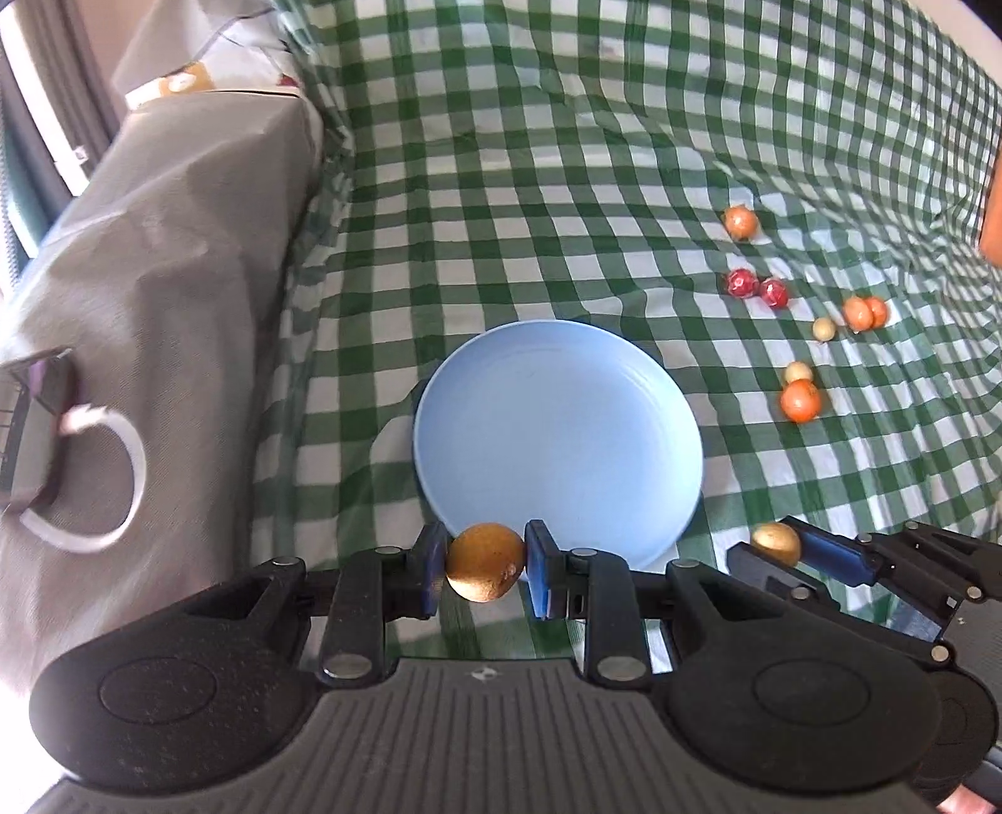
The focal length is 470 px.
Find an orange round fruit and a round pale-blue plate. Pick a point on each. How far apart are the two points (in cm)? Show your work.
Orange round fruit: pixel (800, 401), depth ≈ 33.5 cm
Round pale-blue plate: pixel (564, 401), depth ≈ 33.9 cm
Difference in the image plane ≈ 21.2 cm
Depth difference = 33.9 - 33.5 = 0.4 cm
Distance = sqrt(difference in the image plane^2 + depth difference^2) = sqrt(21.2^2 + 0.4^2) = 21.2 cm
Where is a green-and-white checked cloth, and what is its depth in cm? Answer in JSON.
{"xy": [533, 188], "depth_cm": 47.3}
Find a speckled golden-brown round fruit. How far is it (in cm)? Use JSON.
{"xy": [484, 562], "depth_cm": 12.8}
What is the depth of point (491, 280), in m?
0.406
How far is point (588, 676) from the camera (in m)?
0.059
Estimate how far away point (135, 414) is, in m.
0.178
